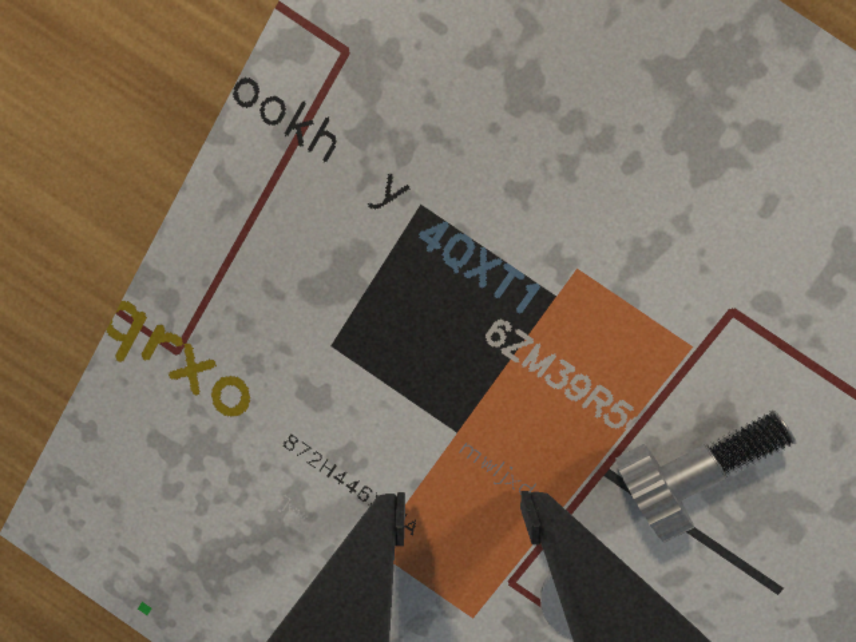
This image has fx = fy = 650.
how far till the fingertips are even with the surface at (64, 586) about 1.0 in
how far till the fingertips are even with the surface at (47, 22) about 1.0 in
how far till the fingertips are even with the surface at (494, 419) about 0.2 in
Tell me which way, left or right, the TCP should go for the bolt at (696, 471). right
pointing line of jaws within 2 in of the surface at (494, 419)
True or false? true
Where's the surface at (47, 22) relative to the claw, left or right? left
